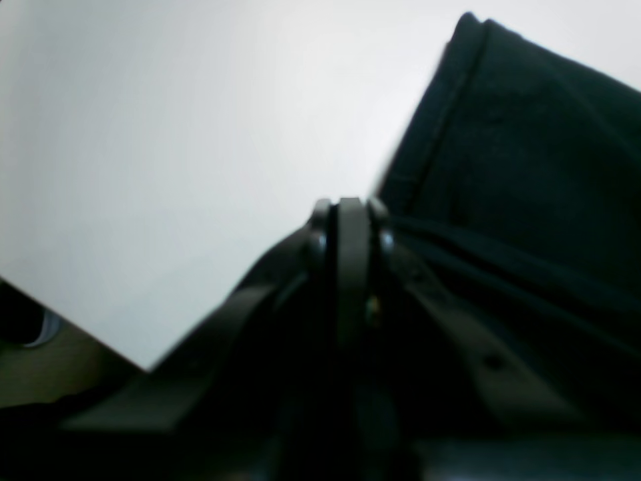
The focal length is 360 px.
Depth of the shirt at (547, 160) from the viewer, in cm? ~15.6 centimeters.
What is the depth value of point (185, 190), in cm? ~16.3 centimeters.
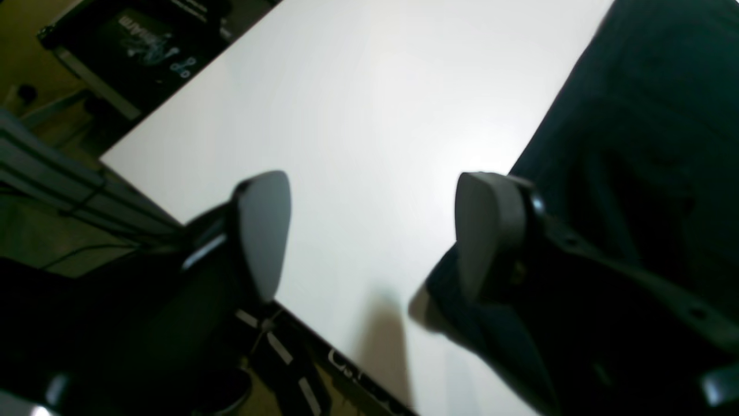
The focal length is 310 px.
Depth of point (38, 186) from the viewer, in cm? ~38.1 centimeters.
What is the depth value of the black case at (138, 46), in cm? ~87.5 centimeters.
